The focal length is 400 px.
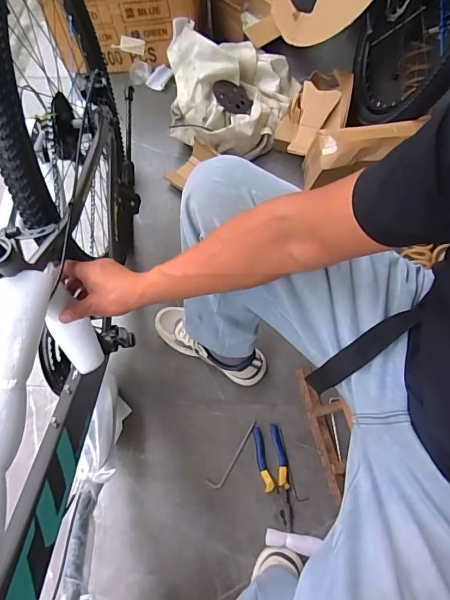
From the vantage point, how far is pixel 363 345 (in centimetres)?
50.1

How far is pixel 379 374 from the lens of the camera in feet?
1.61

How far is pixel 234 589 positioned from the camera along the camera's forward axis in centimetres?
77.7

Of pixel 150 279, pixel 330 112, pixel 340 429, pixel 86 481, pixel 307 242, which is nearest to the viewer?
pixel 307 242

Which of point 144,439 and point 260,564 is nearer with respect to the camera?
point 260,564

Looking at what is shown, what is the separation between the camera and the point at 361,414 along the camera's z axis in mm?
517

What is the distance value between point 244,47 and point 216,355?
926 mm

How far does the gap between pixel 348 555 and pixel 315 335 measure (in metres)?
0.24

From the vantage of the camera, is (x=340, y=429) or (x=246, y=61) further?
(x=246, y=61)

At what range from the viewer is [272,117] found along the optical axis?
3.651 feet

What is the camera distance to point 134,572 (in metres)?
0.79

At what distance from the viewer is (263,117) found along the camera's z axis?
1.09 meters

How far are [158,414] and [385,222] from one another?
2.277ft

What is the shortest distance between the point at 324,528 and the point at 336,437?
16.8cm

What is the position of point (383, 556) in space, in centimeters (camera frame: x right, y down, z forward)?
(15.9, 25.6, 41.9)

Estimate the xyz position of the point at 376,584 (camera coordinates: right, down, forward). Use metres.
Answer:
(0.144, 0.271, 0.401)

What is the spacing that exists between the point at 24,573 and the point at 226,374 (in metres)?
0.55

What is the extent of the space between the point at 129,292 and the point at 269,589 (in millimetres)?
501

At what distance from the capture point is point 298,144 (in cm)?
102.8

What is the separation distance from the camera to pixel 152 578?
78.3 centimetres

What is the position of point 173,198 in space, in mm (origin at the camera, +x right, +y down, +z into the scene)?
(-143, -285, 1116)

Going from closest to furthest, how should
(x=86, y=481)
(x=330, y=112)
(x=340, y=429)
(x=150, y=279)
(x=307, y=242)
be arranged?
(x=307, y=242) → (x=150, y=279) → (x=86, y=481) → (x=340, y=429) → (x=330, y=112)

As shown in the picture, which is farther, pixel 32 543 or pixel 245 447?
pixel 245 447
